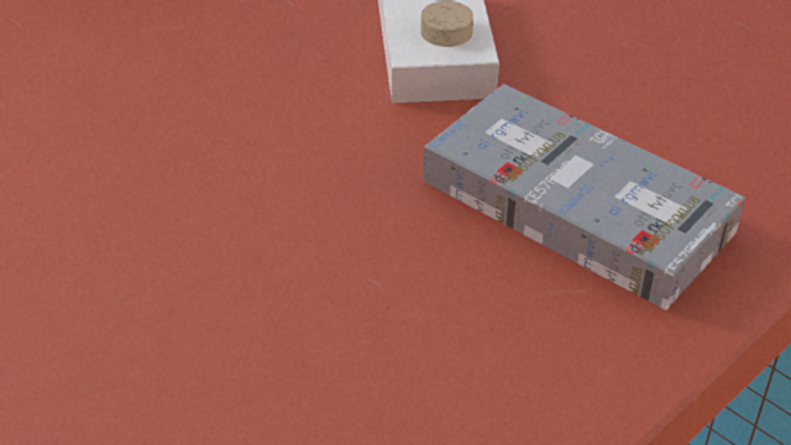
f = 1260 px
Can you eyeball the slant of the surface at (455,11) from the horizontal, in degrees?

0 degrees

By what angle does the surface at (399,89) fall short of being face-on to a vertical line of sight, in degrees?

90 degrees

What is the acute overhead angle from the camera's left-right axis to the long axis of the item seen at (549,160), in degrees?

39 degrees

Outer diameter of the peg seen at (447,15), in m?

0.021 meters

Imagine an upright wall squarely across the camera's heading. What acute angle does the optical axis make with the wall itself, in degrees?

47 degrees

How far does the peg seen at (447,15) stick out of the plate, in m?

0.008 meters

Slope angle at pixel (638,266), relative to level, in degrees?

90 degrees

